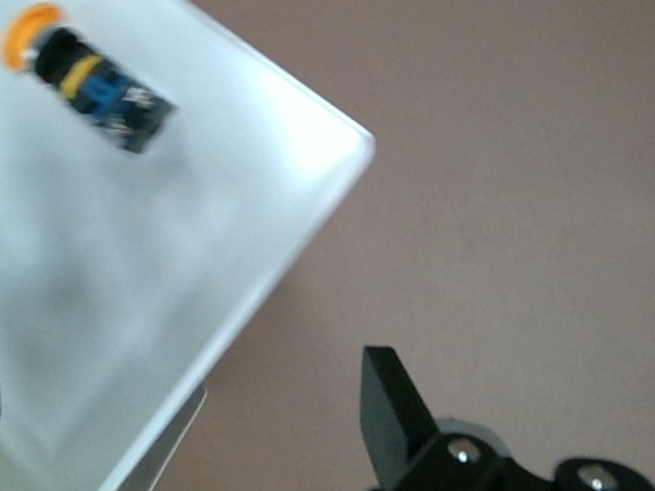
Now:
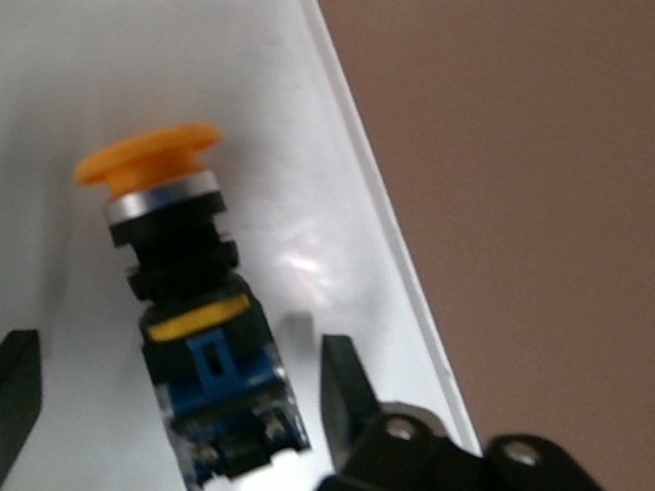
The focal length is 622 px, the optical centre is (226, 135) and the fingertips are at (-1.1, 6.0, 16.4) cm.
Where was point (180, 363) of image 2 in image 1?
[86, 100]
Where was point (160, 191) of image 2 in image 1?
[36, 37]
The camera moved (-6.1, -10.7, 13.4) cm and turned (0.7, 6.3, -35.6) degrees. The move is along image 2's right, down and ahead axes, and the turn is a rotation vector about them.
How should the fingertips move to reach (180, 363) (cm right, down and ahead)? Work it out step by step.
In image 1: (86, 100)
Lens distortion: small
Without the rotation = (86, 100) rotated by (-0.7, -6.3, 35.6) degrees = (63, 8)
Disparity in y = 8 - 363 = -355 px
Pixels from centre = 8 - 135 = -127 px
Depth = (focal length * move down - pixels from centre * move ahead) / disparity = (622 * (-10.7) - (-127) * 13.4) / (-355) = (-6655.4 - (-1701.8)) / (-355) = -4953.6 / (-355) = 14.0 cm
Right of the camera = (x - centre x) * depth / focal length = (180 - 226) * 14.0 / 622 = -1.0 cm
Down from the camera = (y - centre y) * depth / focal length = (363 - 135) * 14.0 / 622 = 5.1 cm
Offset = (right, down, depth) - fingertips = (-1.0, 5.1, 14.0) - (-1.1, 6.0, 16.4) = (0.1, -0.9, -2.4) cm
Between the fingers? maybe
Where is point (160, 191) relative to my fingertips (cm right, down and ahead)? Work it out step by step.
In image 1: (36, 37)
Lens distortion: small
Without the rotation = (36, 37) rotated by (-0.7, -6.3, 35.6) degrees = (58, -75)
Disparity in y = -75 - 191 = -266 px
Pixels from centre = -75 - 135 = -210 px
Depth = (focal length * move down - pixels from centre * move ahead) / disparity = (622 * (-10.7) - (-210) * 13.4) / (-266) = (-6655.4 - (-2814)) / (-266) = -3841.4 / (-266) = 14.4 cm
Right of the camera = (x - centre x) * depth / focal length = (160 - 226) * 14.4 / 622 = -1.5 cm
Down from the camera = (y - centre y) * depth / focal length = (191 - 135) * 14.4 / 622 = 1.3 cm
Offset = (right, down, depth) - fingertips = (-1.5, 1.3, 14.4) - (-1.1, 6.0, 16.4) = (-0.4, -4.7, -2.0) cm
Between the fingers? no
